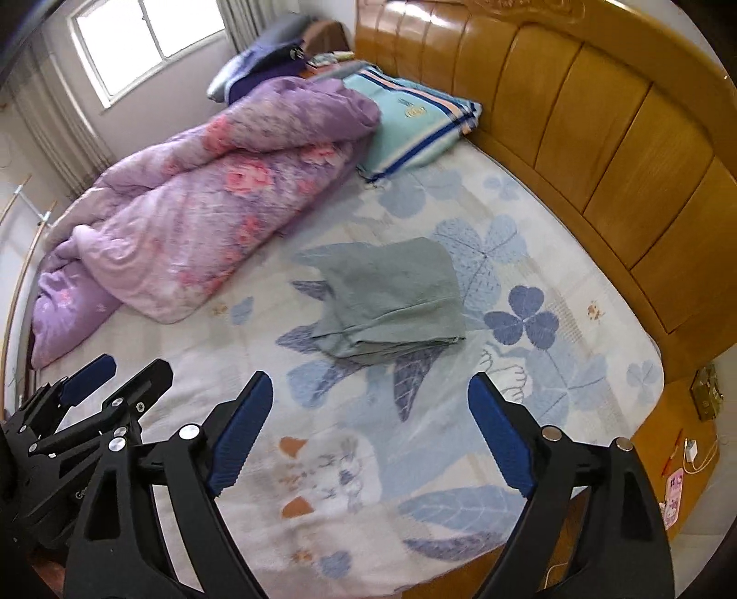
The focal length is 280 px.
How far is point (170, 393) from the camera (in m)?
0.481
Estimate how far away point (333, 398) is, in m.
0.458
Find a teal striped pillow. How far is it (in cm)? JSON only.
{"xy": [423, 121], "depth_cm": 64.6}
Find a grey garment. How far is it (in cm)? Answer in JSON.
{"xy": [392, 302], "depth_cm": 47.4}
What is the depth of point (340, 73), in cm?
90.5
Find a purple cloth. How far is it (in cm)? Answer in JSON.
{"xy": [170, 221], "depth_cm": 56.1}
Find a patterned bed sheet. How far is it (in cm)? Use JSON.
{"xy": [369, 487], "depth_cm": 38.5}
